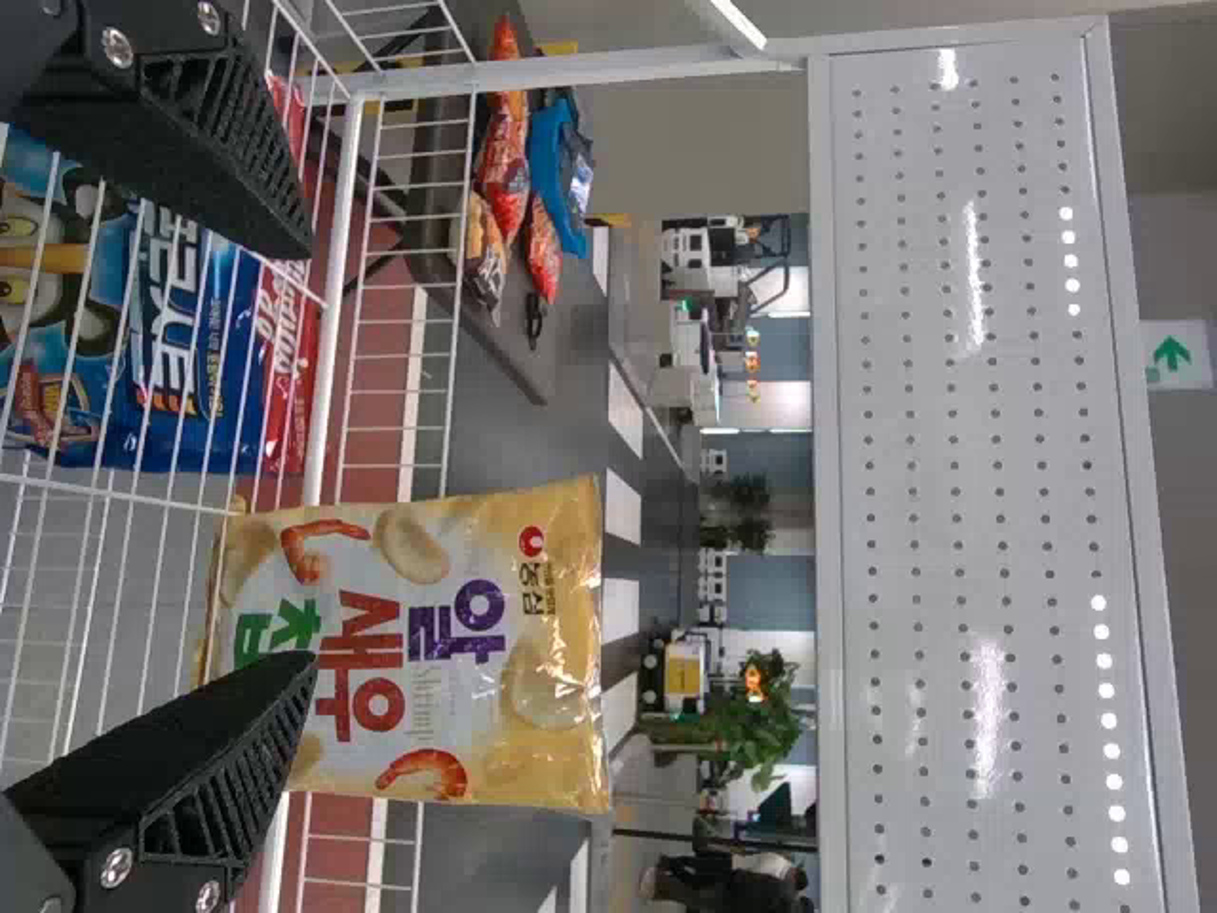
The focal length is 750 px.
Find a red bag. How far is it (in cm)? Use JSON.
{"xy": [542, 236], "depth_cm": 162.5}
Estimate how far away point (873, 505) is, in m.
0.45
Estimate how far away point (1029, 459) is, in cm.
44.1
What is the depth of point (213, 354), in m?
0.48
